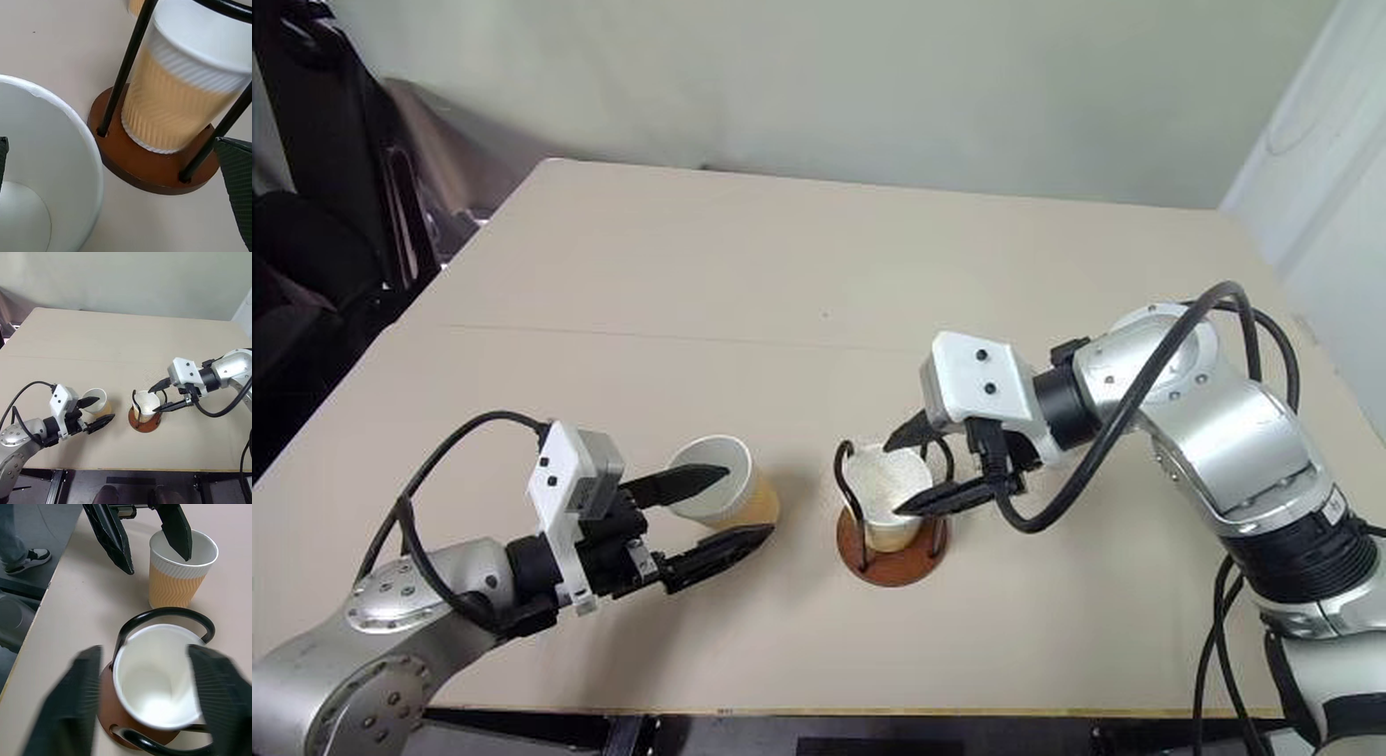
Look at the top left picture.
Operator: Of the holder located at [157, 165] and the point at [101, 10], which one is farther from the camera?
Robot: the point at [101, 10]
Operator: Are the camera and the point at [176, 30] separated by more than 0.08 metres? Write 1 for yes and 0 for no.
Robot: 1
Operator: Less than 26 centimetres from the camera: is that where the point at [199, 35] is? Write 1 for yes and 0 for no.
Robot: 1
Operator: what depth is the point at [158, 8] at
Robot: 16.8 centimetres
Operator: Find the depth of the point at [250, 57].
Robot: 16.6 centimetres
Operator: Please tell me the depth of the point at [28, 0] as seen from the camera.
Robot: 33.6 centimetres
